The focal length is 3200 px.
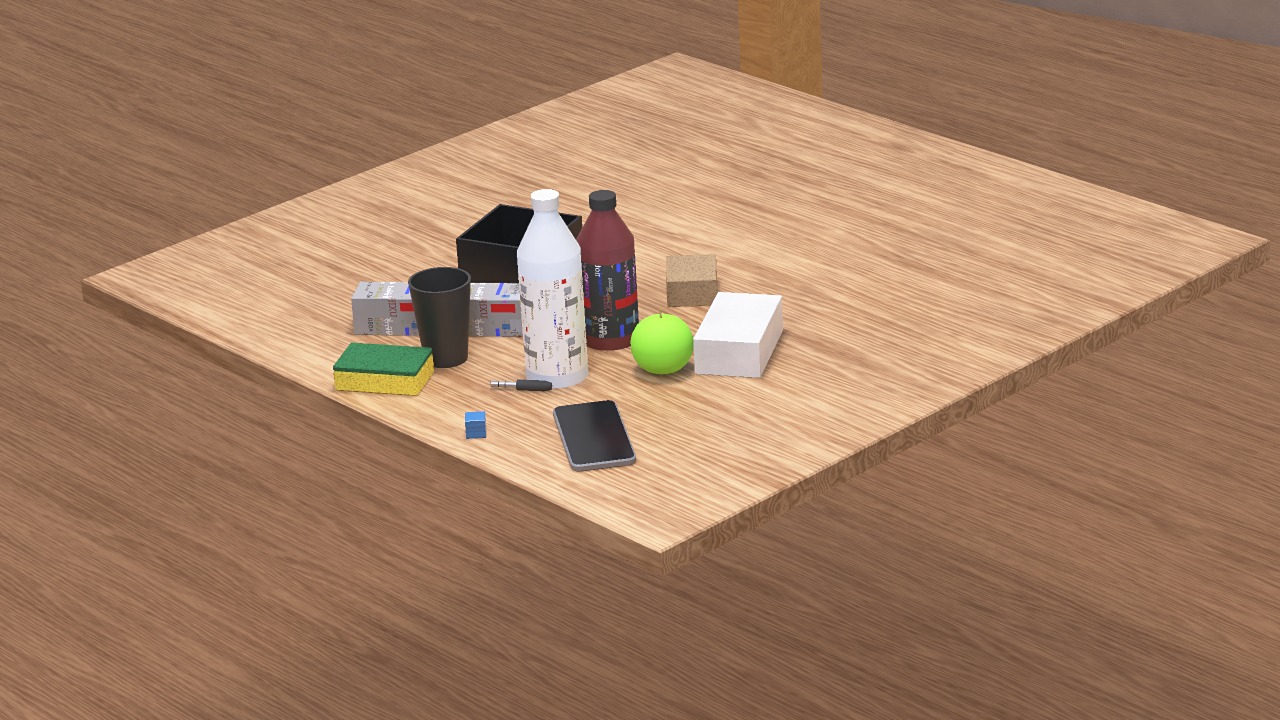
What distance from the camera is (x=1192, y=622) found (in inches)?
185.37

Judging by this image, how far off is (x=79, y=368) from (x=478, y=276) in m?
2.131

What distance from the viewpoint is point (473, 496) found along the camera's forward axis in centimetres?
517.7

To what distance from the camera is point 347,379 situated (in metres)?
3.498

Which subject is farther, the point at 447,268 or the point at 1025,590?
the point at 1025,590

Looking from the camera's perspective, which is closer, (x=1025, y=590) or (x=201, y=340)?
(x=201, y=340)

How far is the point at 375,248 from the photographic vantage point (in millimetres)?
3856

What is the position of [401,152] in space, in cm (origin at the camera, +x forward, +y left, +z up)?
(653.5, 48.7, 42.4)

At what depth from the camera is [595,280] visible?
3531 millimetres

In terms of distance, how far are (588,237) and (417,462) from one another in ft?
5.992

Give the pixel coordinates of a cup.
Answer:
[442, 313]

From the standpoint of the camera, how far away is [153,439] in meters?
5.420

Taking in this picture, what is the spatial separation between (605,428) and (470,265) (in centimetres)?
41.8

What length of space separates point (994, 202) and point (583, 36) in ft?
10.843

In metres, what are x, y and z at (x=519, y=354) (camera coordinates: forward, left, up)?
(3.569, 0.134, 0.006)

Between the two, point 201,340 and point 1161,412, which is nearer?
point 201,340

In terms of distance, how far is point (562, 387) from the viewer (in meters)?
3.488

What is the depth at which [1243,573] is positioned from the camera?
4.829 meters
